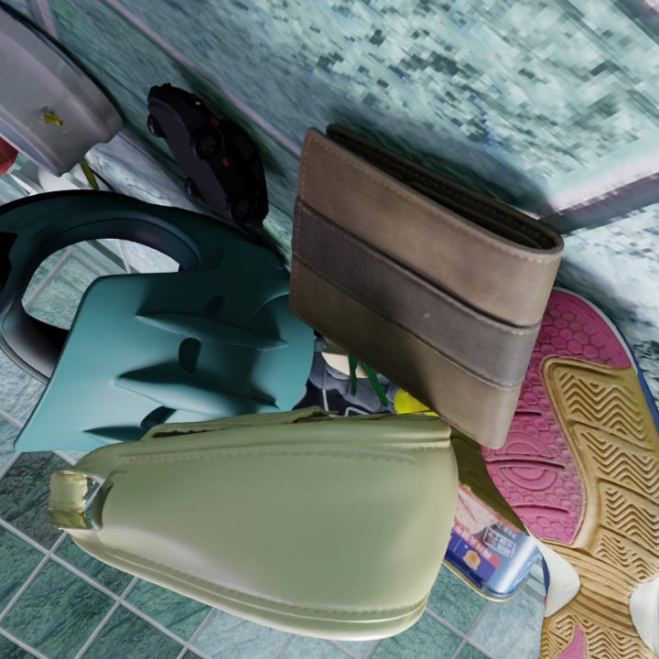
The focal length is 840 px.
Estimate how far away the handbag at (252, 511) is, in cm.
43.5
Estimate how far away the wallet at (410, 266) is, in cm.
34.4
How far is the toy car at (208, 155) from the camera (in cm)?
43.6
